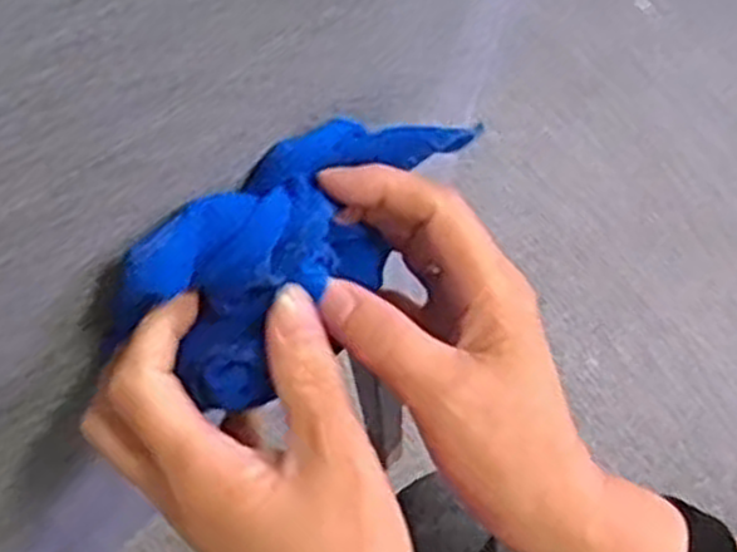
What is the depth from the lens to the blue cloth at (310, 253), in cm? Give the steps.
Opposite edges: (477, 126), (202, 413)
Physical span parallel to the image plane ≈ 13.2 cm
Span in the image = √((477 - 202)² + (413 - 126)²) = 397 px
Focal length ≈ 960 px
Depth = focal length · physical span / span in the image = 960 · 13.2 / 397 = 31.9 cm
